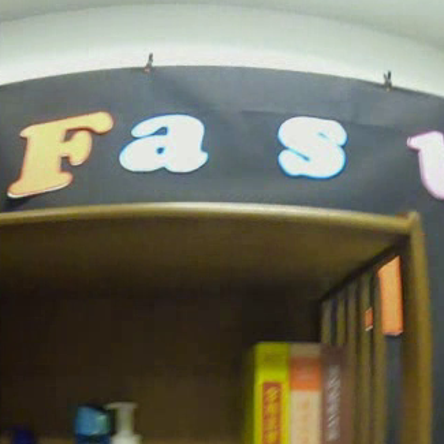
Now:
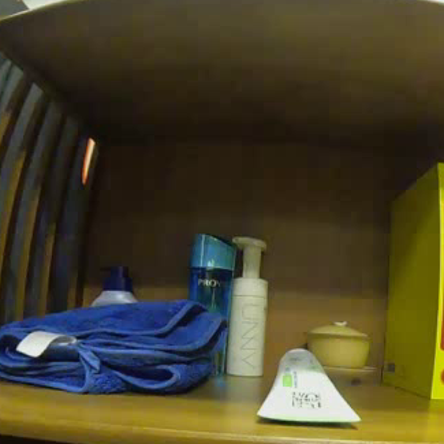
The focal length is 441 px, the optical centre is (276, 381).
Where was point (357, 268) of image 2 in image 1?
[215, 413]
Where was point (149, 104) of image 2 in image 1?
[27, 279]
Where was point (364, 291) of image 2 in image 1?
[221, 434]
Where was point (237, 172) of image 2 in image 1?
[109, 331]
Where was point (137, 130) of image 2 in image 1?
[23, 294]
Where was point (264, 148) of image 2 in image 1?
[132, 304]
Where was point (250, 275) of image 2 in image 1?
[124, 433]
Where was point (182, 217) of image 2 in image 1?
[69, 370]
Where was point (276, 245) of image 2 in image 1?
[147, 398]
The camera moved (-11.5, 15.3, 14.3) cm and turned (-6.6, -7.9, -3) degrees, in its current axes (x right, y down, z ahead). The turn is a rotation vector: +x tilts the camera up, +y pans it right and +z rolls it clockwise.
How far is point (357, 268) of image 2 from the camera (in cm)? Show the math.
In image 1: (215, 413)
Lens distortion: too large to triangulate
Estimated depth: about 57.8 cm
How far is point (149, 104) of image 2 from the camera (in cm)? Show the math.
In image 1: (27, 279)
Lens distortion: too large to triangulate
Estimated depth: about 43.9 cm
